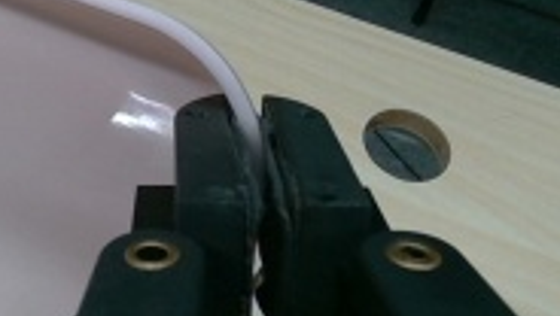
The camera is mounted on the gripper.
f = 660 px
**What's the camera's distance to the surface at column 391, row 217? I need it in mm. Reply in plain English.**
From the viewpoint of this photo, the surface at column 391, row 217 is 362 mm away.

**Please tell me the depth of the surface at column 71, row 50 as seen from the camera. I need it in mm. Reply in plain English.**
The surface at column 71, row 50 is at a depth of 138 mm.

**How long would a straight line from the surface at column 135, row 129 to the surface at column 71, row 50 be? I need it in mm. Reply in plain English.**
Going straight from the surface at column 135, row 129 to the surface at column 71, row 50 covers 23 mm.

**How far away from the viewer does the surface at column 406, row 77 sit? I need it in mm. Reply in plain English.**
The surface at column 406, row 77 is at a depth of 421 mm.

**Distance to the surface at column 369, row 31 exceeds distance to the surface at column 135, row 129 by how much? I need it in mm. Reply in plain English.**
Compared with the surface at column 135, row 129, the surface at column 369, row 31 is farther from the lens by 302 mm.

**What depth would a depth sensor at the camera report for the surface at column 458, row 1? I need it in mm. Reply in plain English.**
The scene depth at the surface at column 458, row 1 is 1422 mm.

